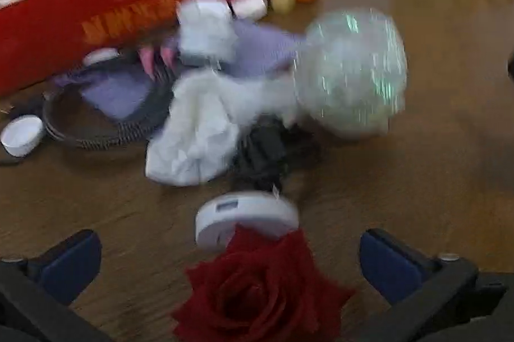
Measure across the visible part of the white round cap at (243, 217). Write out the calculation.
True span ≈ 3.6 cm
Edge pixels: (195, 228), (294, 206)
Apparent span = sqrt((294 - 195)^2 + (228 - 206)^2) = 101 px
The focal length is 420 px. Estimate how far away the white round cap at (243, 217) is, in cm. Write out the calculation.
Depth = focal length * true span / apparent span = 420 * 3.6 / 101 = 15.0 cm
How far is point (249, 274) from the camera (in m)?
0.13
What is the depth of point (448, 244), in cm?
16.3
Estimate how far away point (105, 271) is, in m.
0.17
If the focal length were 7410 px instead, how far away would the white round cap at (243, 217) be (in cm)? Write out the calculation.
Depth = focal length * true span / apparent span = 7410 * 3.6 / 101 = 264.1 cm
